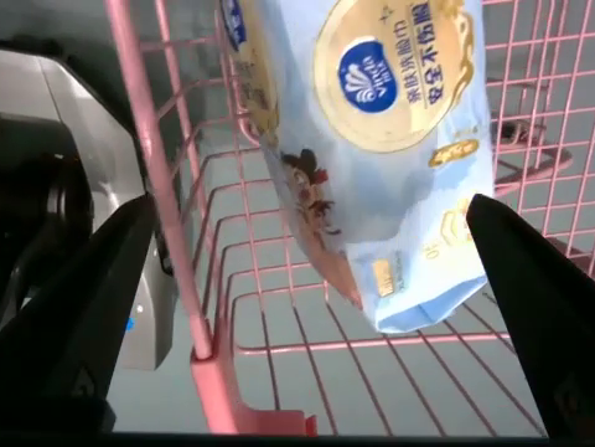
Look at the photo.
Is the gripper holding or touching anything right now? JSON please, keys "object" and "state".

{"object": "light blue printed soft pack", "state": "between the fingers, firm grip not clear from this view"}

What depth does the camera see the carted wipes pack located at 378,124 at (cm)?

14.5

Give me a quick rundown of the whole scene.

A pink wire basket takes up most of the view, with a light blue and gold printed soft pack inside it between the dark gripper fingers. A silver-grey and black device sits outside the basket on the left. The surface underneath is grey.

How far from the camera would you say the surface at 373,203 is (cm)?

15.8

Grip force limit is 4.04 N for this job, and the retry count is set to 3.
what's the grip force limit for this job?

The grip force limit is 4.04 N.

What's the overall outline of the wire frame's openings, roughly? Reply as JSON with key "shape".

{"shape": "rectangular"}

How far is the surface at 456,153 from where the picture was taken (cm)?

16.0

